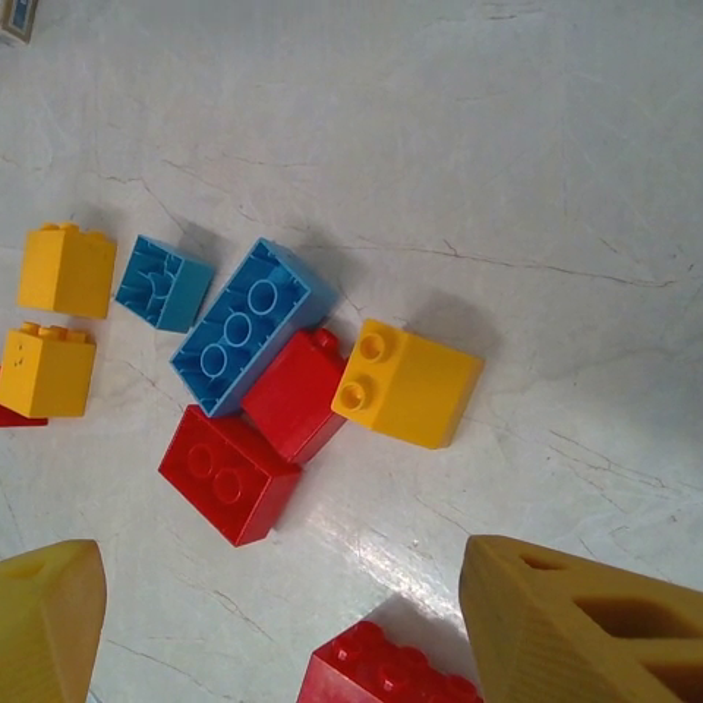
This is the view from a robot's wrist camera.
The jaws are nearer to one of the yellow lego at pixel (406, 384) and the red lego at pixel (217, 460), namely the yellow lego.
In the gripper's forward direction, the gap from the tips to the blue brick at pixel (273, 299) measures 14 centimetres.
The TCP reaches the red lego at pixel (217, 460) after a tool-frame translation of 2 centimetres left, 6 centimetres down and 11 centimetres forward.
